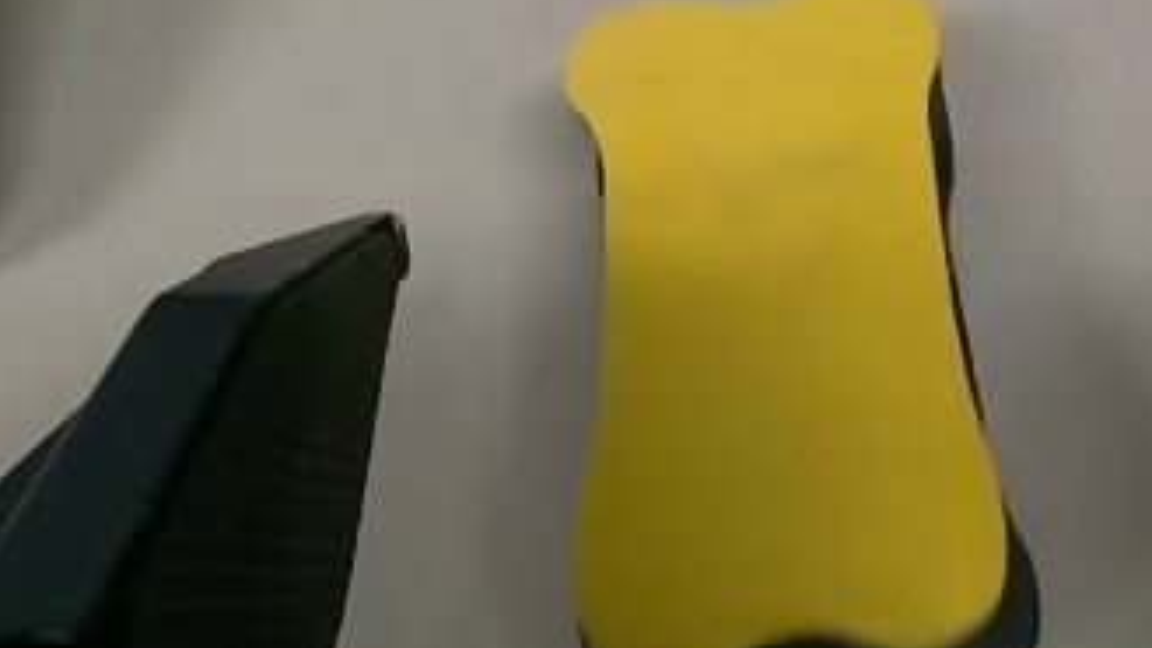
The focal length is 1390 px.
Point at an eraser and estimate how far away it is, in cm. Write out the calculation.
Location: (793, 355)
Edge pixels: (601, 386), (966, 337)
Span in the image = sqrt((966 - 601)^2 + (386 - 337)^2) = 368 px
True span ≈ 2.9 cm
Depth = focal length * true span / span in the image = 1390 * 2.9 / 368 = 11.0 cm
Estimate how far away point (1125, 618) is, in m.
0.109
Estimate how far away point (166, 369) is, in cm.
7.1
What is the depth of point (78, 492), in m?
0.064
